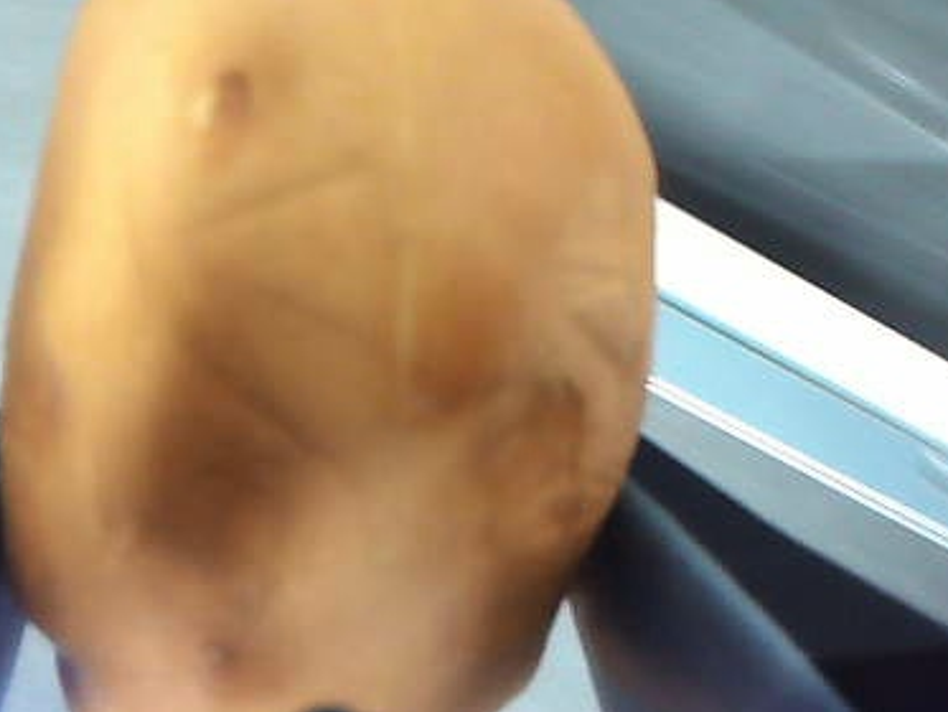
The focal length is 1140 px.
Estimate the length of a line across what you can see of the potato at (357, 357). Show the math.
True span ≈ 5.5 cm
Endpoints: (15, 286), (640, 417)
Span in the image = √((640 − 15)² + (417 − 286)²) = 639 px
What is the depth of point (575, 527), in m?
0.101
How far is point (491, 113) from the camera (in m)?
0.088
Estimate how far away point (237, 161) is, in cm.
8.4
